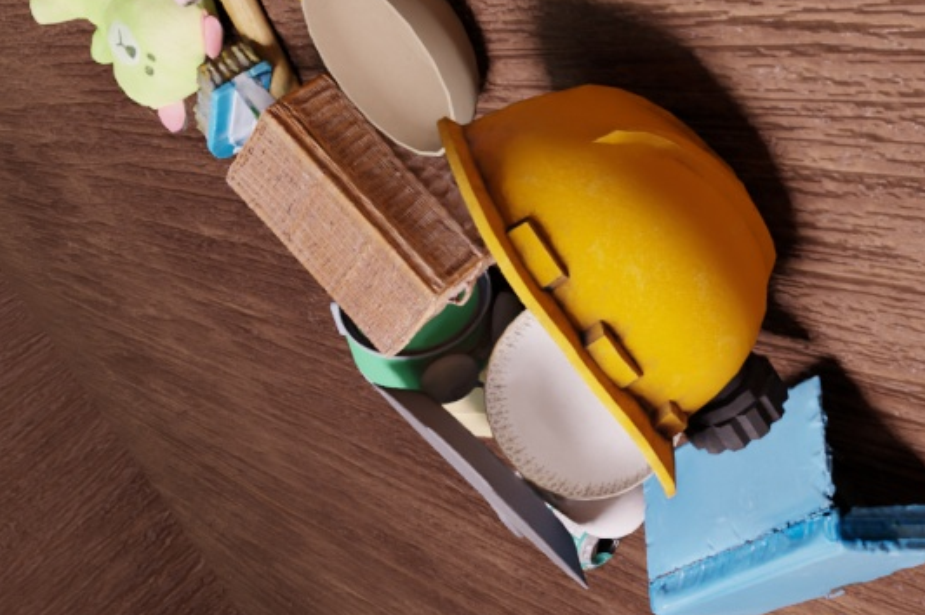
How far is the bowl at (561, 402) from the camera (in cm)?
112.7
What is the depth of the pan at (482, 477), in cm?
122.1
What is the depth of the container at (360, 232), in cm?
117.3
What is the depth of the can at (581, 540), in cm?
138.9
